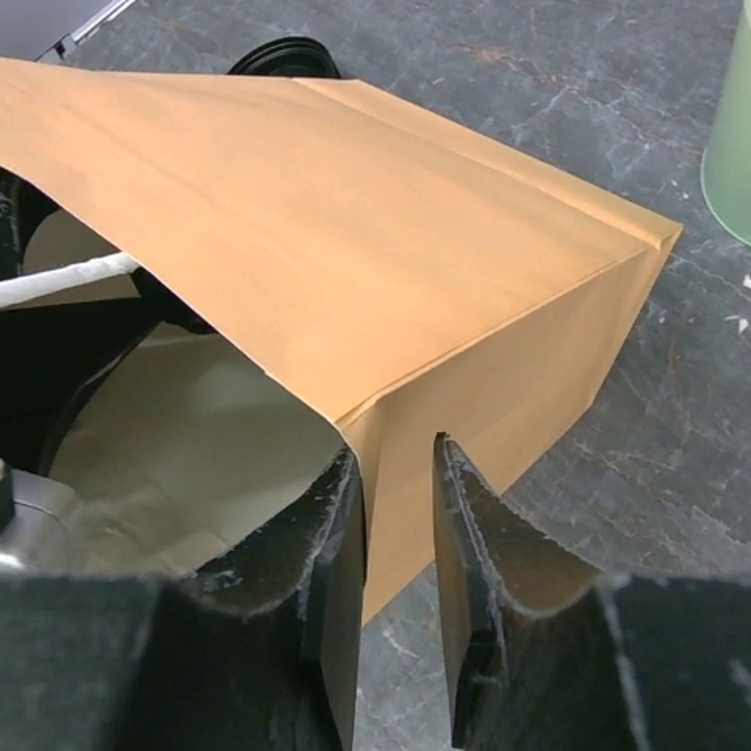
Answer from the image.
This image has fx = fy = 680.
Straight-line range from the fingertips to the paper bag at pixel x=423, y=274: 5.3 cm.
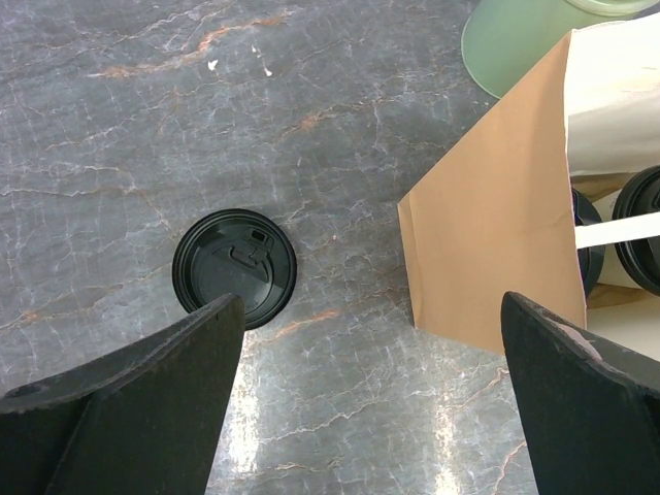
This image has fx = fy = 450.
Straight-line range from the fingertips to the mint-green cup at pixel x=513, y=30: 29.4 cm.
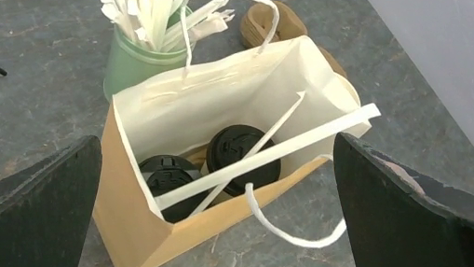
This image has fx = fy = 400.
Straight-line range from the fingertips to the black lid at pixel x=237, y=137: 32.4 cm.
